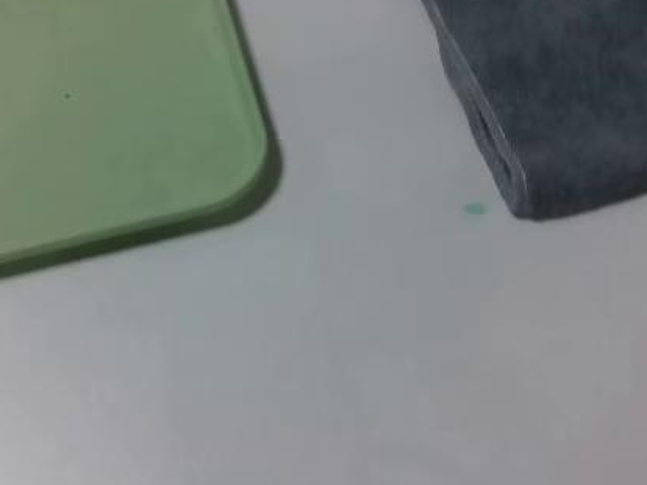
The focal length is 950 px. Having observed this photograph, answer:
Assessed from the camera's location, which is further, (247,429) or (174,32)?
(174,32)

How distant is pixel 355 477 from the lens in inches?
14.26

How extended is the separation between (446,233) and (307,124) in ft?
0.277

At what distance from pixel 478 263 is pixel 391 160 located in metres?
0.063

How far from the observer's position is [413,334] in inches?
15.37

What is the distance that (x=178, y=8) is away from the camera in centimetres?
47.6

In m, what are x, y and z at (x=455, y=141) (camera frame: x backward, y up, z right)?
(-0.437, 0.046, 0.060)

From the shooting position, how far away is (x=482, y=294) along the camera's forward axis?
39.9 centimetres

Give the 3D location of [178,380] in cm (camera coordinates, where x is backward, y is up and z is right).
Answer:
(-38.2, -5.5, -5.8)

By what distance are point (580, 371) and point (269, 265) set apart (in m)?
0.132

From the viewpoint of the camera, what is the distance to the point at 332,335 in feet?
1.280

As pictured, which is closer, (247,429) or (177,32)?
(247,429)

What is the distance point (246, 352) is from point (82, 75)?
0.167 meters

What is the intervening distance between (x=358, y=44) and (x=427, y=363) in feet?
0.553

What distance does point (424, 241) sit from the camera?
0.411 meters

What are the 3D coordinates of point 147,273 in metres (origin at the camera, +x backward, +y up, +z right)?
(-0.405, -0.013, -0.075)

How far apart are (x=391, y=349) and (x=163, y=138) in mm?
145

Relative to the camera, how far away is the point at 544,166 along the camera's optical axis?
1.381 ft

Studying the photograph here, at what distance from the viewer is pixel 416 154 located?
1.423 feet

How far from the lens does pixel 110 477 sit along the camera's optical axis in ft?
1.192
